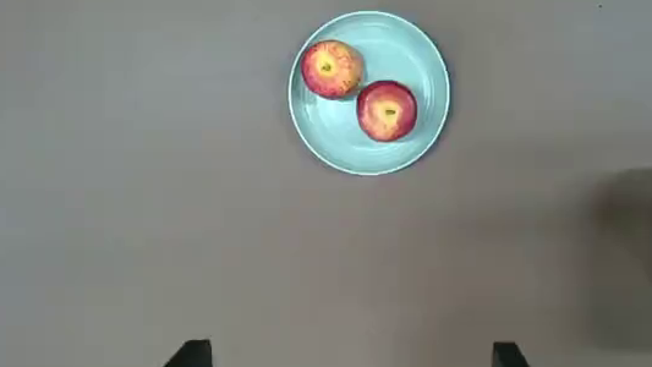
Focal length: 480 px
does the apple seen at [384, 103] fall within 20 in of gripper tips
Yes
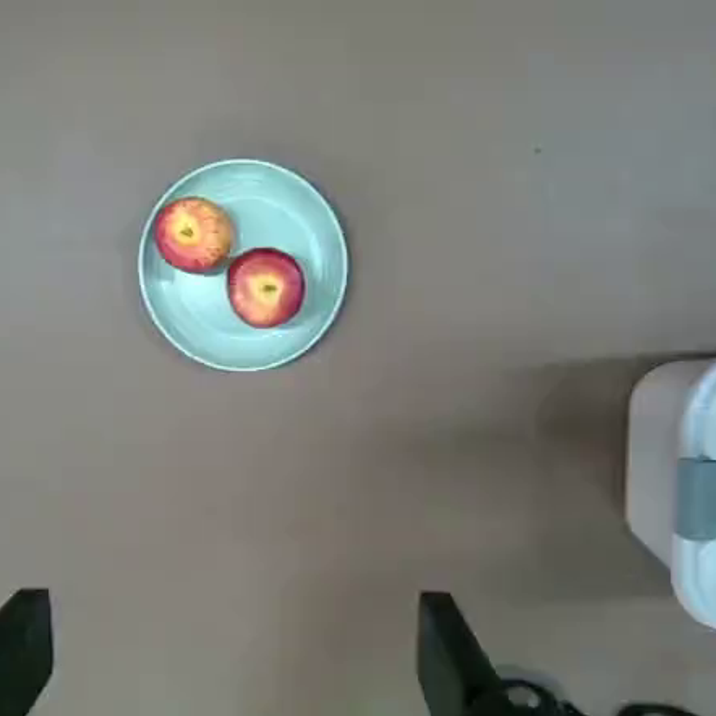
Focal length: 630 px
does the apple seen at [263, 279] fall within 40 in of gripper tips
Yes
